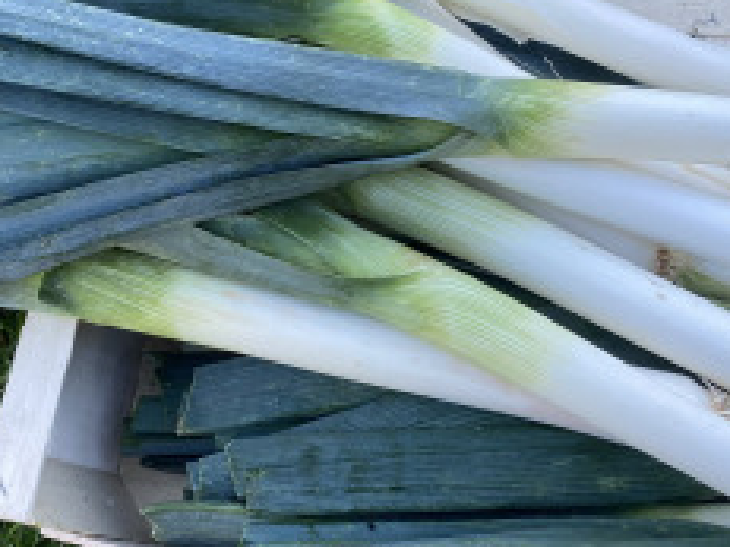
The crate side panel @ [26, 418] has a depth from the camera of 37.4 in.
